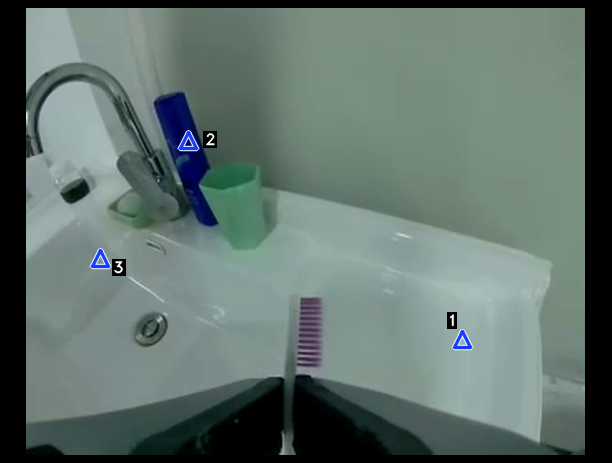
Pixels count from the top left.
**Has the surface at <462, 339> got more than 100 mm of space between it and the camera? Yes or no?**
Yes

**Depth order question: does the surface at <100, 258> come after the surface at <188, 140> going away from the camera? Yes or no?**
Yes

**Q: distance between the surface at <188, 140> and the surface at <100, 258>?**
411 mm

